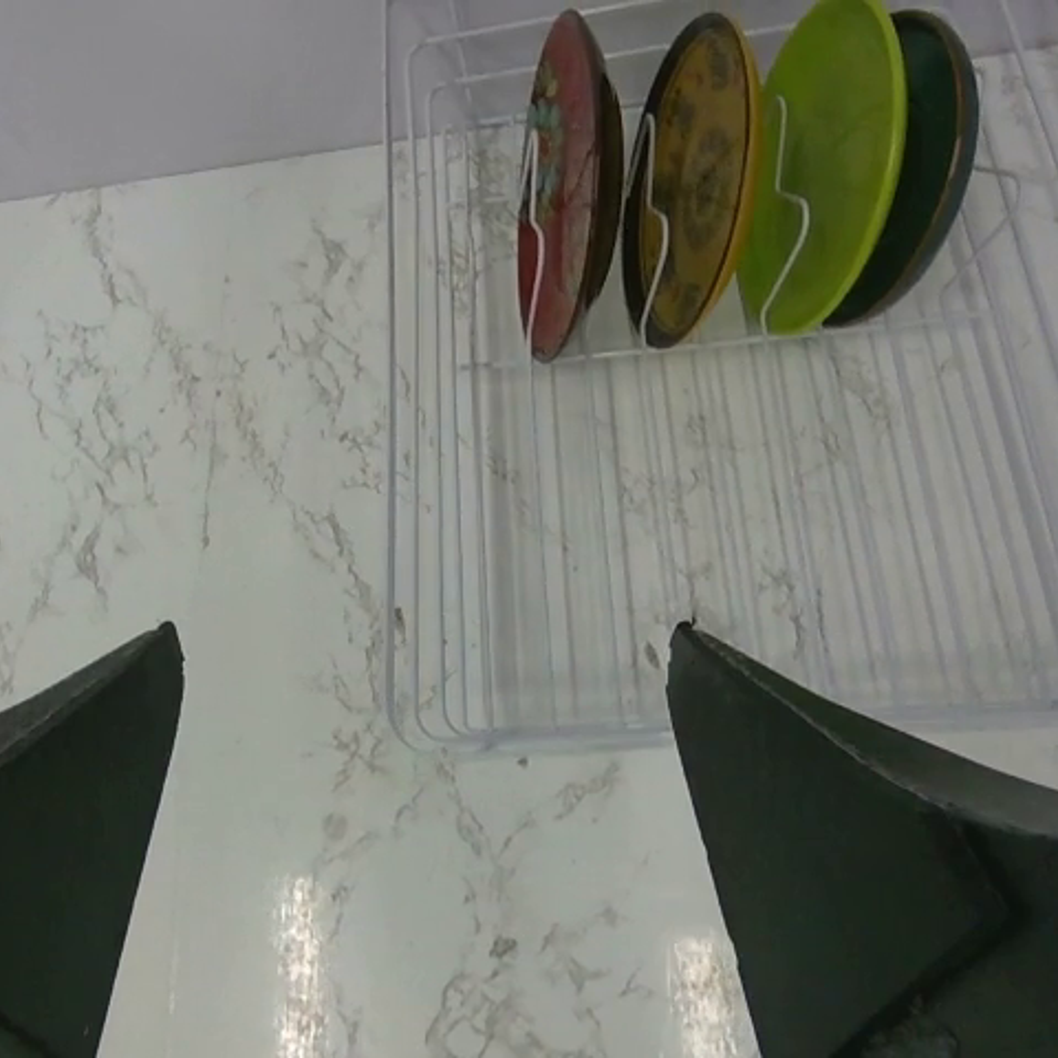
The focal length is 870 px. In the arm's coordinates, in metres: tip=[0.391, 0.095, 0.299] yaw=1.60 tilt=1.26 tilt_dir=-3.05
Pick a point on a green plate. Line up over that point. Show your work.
Green plate: pixel (840, 76)
Where the gripper would land: (542, 799)
Gap right in the image ≈ 0.156 m
Gap up in the image ≈ 0.285 m
Image right, in the arm's axes = (cos(yaw), sin(yaw)) = (cos(1.60), sin(1.60)) = (-0.029, 1.000)
Image up, in the arm's axes = (-sin(yaw), cos(yaw)) = (-1.000, -0.029)
Move = gap right × image right + gap up × image up = 0.156 × (-0.029, 1.000) + 0.285 × (-1.000, -0.029) = (-0.290, 0.148) m
Target = tip + move = (0.391, 0.095) + (-0.290, 0.148) = (0.101, 0.243) m
Distance to move = √((-0.290)² + 0.148²) = 0.326 m
Lined up to begin with (within 0.02 m)? 0.326 ≥ 0.02, so no
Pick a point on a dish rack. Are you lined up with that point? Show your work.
Dish rack: pixel (889, 505)
Where the gripper would land: (542, 799)
Gap right in the image ≈ 0.179 m
Gap up in the image ≈ 0.133 m
Image right, in the arm's axes = (cos(yaw), sin(yaw)) = (cos(1.60), sin(1.60)) = (-0.029, 1.000)
Image up, in the arm's axes = (-sin(yaw), cos(yaw)) = (-1.000, -0.029)
Move = gap right × image right + gap up × image up = 0.179 × (-0.029, 1.000) + 0.133 × (-1.000, -0.029) = (-0.138, 0.175) m
Target = tip + move = (0.391, 0.095) + (-0.138, 0.175) = (0.253, 0.270) m
Distance to move = √((-0.138)² + 0.175²) = 0.223 m
Lined up (within 0.02 m)? 0.223 ≥ 0.02, so no
